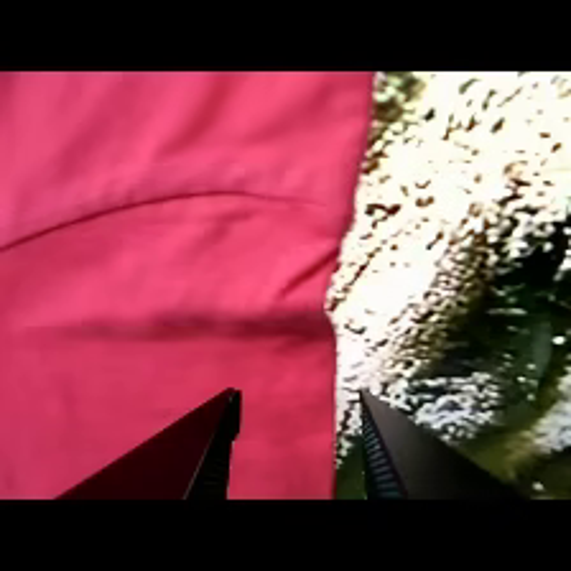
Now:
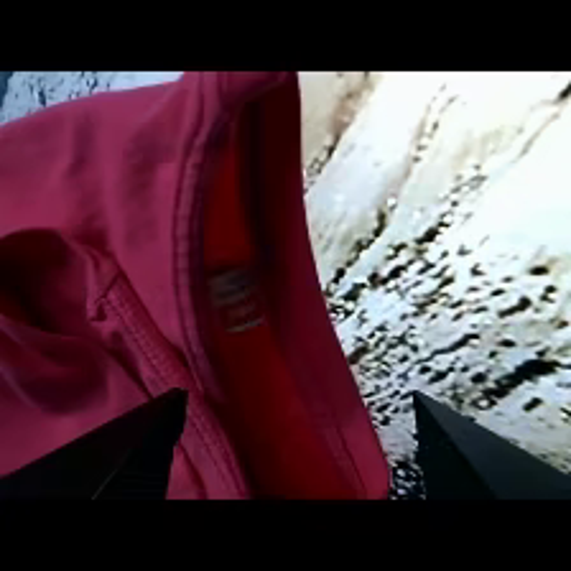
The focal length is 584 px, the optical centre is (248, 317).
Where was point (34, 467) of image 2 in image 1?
on the gripper
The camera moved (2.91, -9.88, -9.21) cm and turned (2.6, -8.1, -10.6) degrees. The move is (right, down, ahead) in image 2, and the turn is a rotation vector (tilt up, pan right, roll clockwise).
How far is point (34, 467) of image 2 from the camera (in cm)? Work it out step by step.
In image 1: it moves with the camera, so can't triangulate
Depth ≈ 11.4 cm
